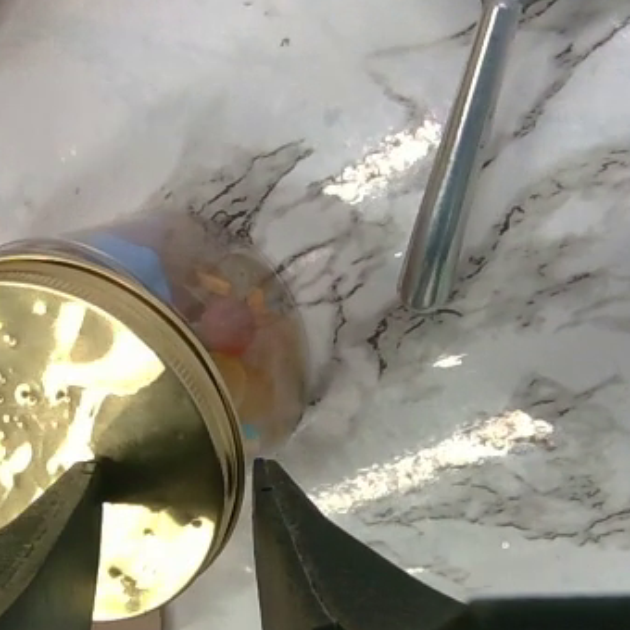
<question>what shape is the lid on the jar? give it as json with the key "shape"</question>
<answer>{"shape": "round"}</answer>
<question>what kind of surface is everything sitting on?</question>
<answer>a white and grey marble-patterned surface</answer>
<question>Tell me how much farther the gripper must advance to line up with the metal spoon at (480, 84). [cm] Reply in plain English.</question>
<answer>The metal spoon at (480, 84) lies ahead of the gripper tips, along the gripper axis, by 4.5 cm.</answer>
<question>L/R offset to the metal spoon at (480, 84) from the tips? [cm] Reply in plain English.</question>
<answer>The off-center distance of the metal spoon at (480, 84) from the gripper centerline is 5.6 cm to the right.</answer>
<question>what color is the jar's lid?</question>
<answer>the lid is a shiny gold color.</answer>
